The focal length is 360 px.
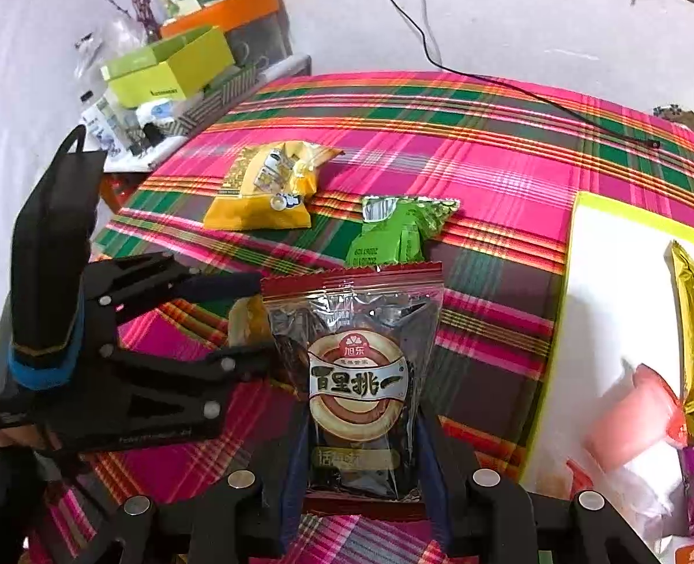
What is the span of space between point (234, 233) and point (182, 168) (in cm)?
22.7

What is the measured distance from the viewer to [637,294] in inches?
6.71

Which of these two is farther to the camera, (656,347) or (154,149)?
(154,149)

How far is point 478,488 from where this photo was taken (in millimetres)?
67

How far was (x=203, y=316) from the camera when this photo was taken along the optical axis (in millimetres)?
253

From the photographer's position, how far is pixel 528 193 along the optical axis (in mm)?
252

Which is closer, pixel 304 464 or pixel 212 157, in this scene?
pixel 304 464

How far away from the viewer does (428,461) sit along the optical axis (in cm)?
8.6

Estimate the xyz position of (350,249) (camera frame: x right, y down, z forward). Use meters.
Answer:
(0.002, -0.020, 0.221)

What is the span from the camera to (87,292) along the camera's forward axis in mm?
157

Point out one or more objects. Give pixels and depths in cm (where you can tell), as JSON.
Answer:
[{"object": "silver-and-red snack packet", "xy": [356, 370], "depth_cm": 11.2}, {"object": "yellow box", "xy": [564, 295]}, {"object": "plaid-covered desk", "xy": [506, 168], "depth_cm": 27.8}]

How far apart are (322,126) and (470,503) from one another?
16.55 inches

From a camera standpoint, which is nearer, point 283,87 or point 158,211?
point 158,211

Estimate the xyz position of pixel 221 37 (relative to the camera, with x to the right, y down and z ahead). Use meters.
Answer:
(-0.247, -0.485, 0.546)

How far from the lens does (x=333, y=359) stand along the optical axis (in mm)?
115

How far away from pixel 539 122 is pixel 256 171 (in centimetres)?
29.9

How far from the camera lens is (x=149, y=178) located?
1.548 feet

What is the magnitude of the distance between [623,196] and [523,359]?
19.2 centimetres
